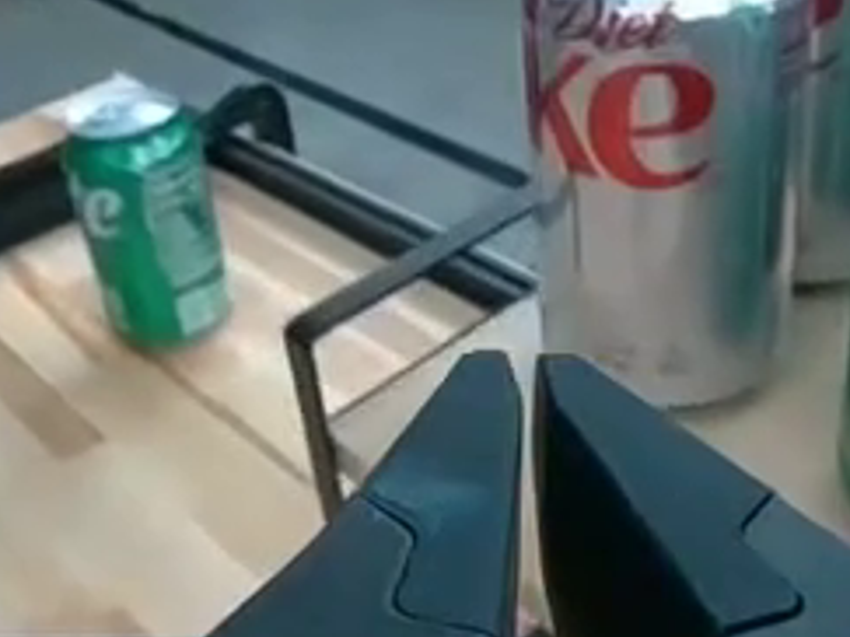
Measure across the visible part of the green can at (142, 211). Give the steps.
Actual size ≈ 6.3 cm
Endpoints: (83, 227), (212, 194)
Apparent size = √((212 − 83)² + (227 − 194)²) = 133 px
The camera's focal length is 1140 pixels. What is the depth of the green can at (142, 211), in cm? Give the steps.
Depth = focal length × actual size / apparent size = 1140 × 6.3 / 133 = 54.0 cm
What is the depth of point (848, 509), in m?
0.26
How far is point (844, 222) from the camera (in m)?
0.32
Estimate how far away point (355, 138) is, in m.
2.58
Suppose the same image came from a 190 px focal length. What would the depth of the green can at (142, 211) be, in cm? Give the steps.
Depth = focal length × actual size / apparent size = 190 × 6.3 / 133 = 9.0 cm
